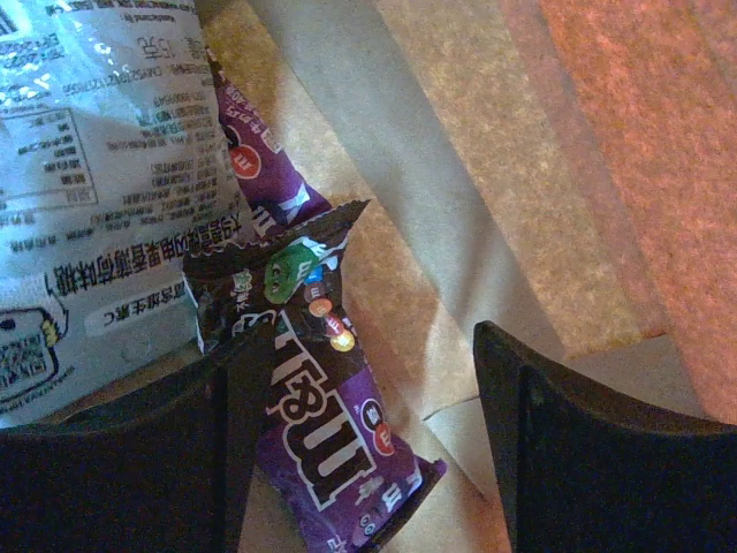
- Does the point at (209, 499) or the point at (256, 386) sit farther from the camera? Format: JSON
- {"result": "point at (256, 386)"}
- Say how far the point at (229, 520) is from the point at (546, 510). Give it in inches. Round it. Format: JSON
- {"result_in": 3}
- Say the depth of the point at (76, 489). Give it in inches. Round it. Format: JSON
- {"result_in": 2}
- How far away does the point at (651, 529) sit from the point where this was shot (inches)? Round it. Format: JSON
- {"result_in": 2}
- Tell me the distance between the point at (76, 489) and the point at (651, 529). Give it in inches. Round it. Format: JSON
- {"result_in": 3}
